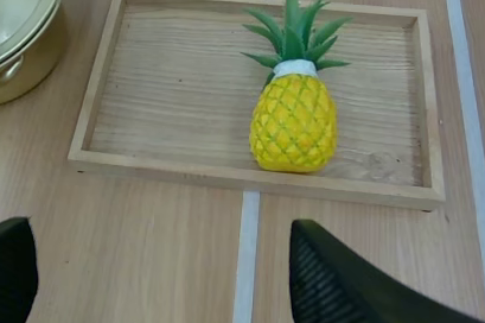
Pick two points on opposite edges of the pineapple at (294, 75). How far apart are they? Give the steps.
Real size ≈ 12.2 cm
Opposite edges: (289, 172), (298, 1)
Apparent size = √((298 − 289)² + (172 − 1)²) = 171 px
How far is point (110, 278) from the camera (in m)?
0.31
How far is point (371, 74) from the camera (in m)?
0.37
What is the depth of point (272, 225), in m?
0.33
